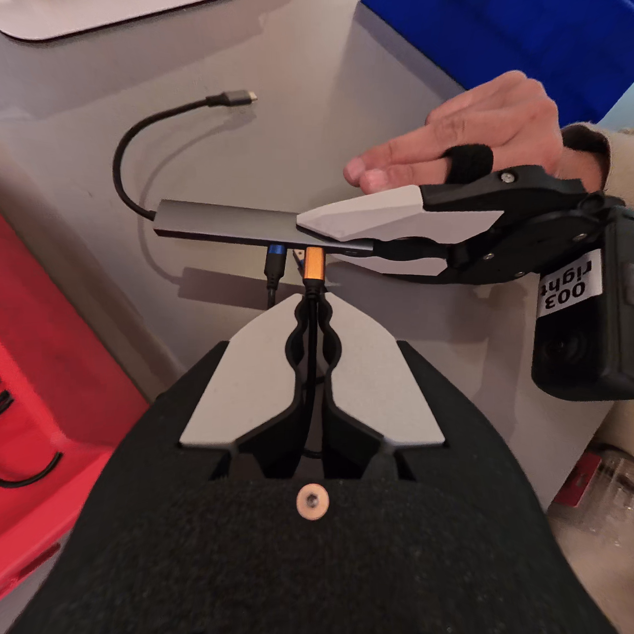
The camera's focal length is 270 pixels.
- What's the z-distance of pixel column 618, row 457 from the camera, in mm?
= 230
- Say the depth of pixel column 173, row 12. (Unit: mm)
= 255
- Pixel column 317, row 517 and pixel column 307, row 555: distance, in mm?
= 6
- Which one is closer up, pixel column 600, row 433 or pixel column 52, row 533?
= pixel column 52, row 533
